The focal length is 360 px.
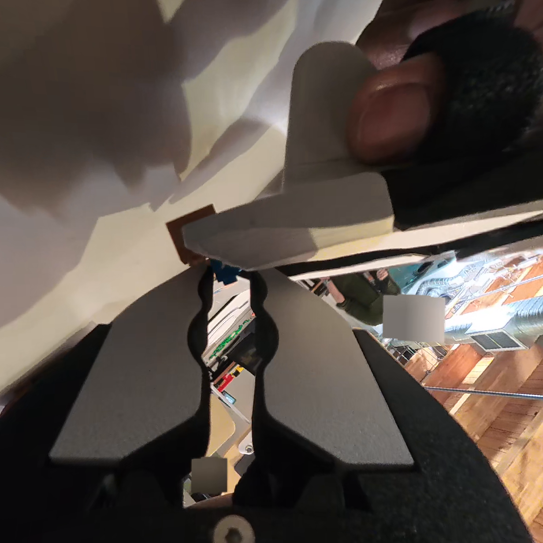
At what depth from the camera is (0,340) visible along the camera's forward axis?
12.9 centimetres

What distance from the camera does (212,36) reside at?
11.3 centimetres

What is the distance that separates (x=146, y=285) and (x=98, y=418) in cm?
14.9

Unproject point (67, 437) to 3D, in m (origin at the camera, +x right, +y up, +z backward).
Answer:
(-0.039, -0.032, -0.061)

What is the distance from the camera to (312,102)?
10.2 centimetres

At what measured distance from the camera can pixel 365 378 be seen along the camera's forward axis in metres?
0.083

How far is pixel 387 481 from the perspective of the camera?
0.062m

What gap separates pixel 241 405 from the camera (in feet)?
13.658

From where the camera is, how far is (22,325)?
0.437 ft

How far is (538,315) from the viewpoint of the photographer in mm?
3803

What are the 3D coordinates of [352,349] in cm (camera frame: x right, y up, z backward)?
(2.0, -2.0, -9.1)

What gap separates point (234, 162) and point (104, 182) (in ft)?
0.273

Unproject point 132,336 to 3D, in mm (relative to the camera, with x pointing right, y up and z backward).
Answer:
(-36, -17, -87)

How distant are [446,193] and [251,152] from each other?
0.128 m

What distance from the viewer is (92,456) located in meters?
0.058
